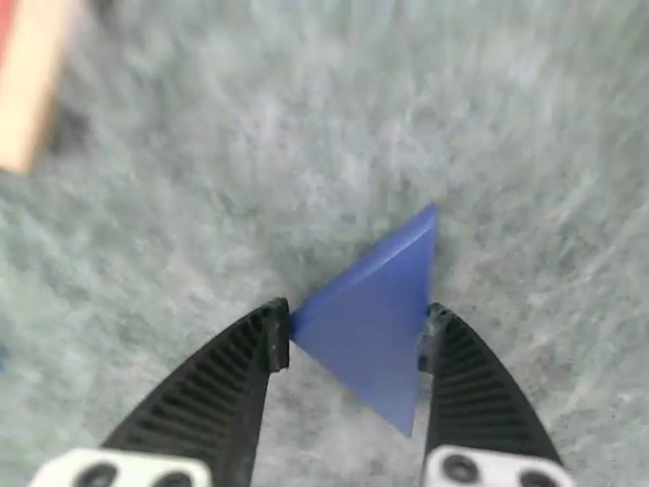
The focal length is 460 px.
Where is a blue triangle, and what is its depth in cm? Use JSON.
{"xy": [359, 325], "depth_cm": 11.5}
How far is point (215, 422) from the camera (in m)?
0.085
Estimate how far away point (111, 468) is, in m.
0.071
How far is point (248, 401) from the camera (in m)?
0.092
